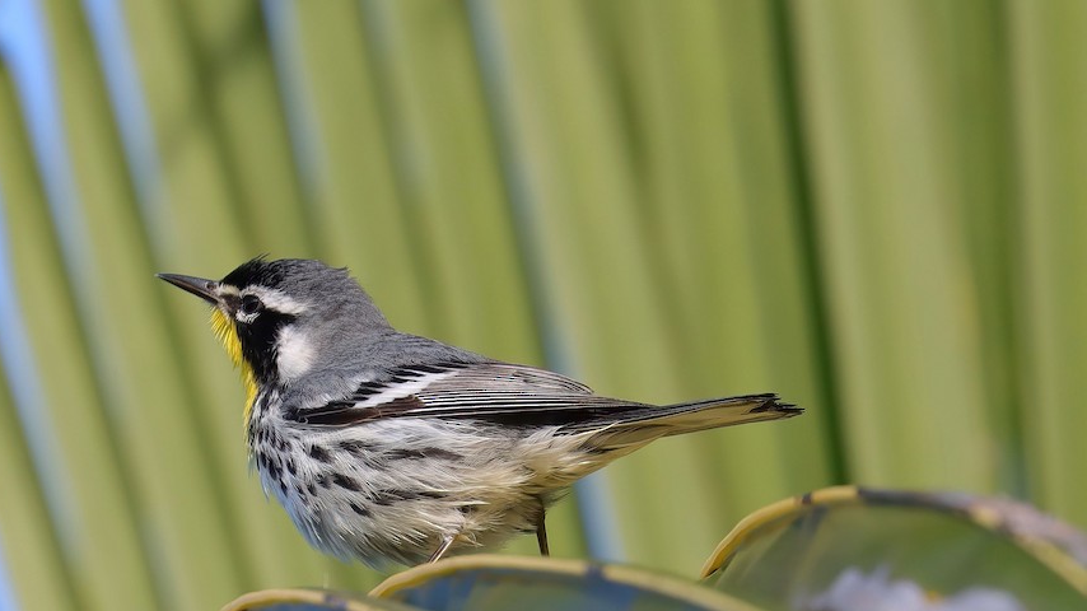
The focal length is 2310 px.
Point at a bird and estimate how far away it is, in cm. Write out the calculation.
Pixel: (415, 421)
Edge pixels: (158, 275), (796, 413)
Apparent size = √((796 − 158)² + (413 − 275)²) = 653 px
True size ≈ 12.6 cm
Distance = focal length × true size ÷ apparent size = 2310 × 12.6 ÷ 653 = 44.6 cm
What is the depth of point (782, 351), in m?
0.318
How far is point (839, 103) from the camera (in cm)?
30.7
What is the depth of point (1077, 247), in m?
0.296
